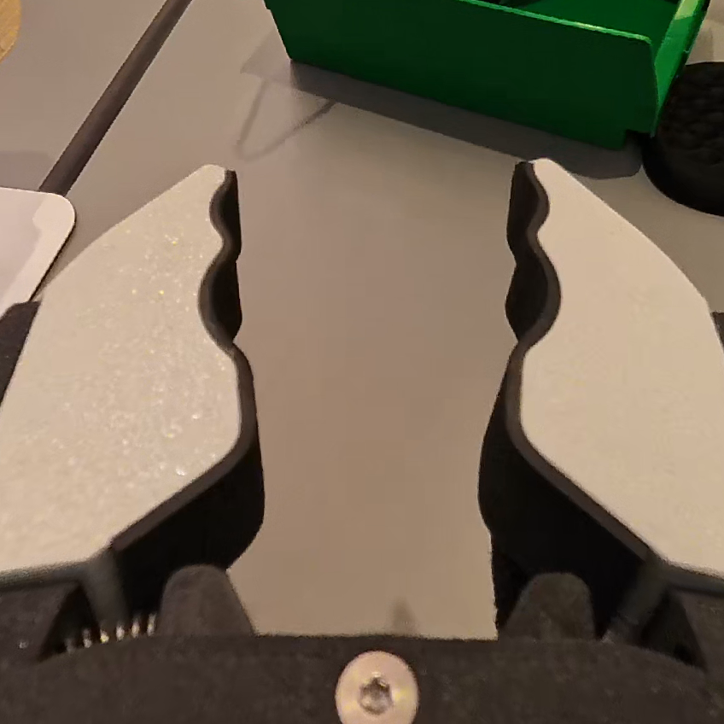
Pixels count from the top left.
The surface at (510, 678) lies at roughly 56 millimetres from the camera.
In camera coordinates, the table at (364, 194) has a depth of 444 millimetres.
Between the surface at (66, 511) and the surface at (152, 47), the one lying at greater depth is the surface at (152, 47).
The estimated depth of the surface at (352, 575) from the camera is 346 millimetres.
